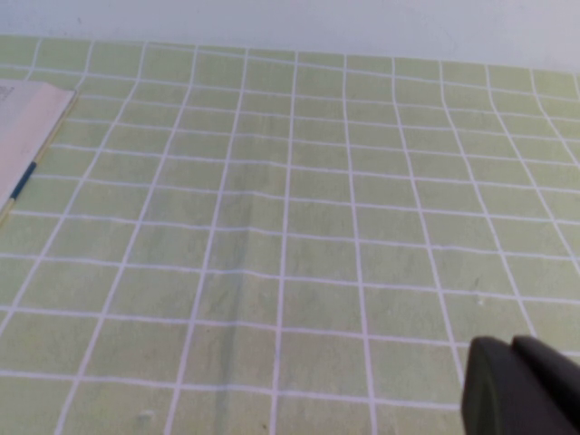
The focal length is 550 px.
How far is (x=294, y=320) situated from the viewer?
0.31m

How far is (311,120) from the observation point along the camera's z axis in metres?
0.49

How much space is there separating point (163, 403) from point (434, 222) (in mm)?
225

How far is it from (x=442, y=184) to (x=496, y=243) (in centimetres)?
7.0

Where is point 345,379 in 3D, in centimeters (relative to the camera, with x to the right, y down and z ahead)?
(3.0, 7.8, 28.6)

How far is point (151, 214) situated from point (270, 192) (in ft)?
0.28

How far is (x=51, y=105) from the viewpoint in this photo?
18.22 inches

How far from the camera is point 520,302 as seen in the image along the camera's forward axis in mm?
339

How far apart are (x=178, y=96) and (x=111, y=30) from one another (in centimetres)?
12.4

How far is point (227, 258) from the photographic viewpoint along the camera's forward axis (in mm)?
346

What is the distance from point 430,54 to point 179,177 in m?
0.32

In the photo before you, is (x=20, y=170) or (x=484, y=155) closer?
(x=20, y=170)

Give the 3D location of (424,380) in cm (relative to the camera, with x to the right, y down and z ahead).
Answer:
(7.2, 7.9, 29.0)

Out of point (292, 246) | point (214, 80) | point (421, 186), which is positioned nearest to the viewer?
point (292, 246)

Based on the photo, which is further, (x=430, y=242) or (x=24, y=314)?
(x=430, y=242)

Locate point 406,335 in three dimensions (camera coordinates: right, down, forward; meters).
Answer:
(0.067, 0.060, 0.312)

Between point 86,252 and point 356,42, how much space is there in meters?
0.36

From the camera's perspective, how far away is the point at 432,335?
1.028ft

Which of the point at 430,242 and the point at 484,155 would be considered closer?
the point at 430,242

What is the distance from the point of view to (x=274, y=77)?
21.12 inches

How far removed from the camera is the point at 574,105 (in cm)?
54.4

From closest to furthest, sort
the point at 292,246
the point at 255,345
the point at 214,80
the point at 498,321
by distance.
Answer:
the point at 255,345 → the point at 498,321 → the point at 292,246 → the point at 214,80

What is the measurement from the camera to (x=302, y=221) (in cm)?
38.0
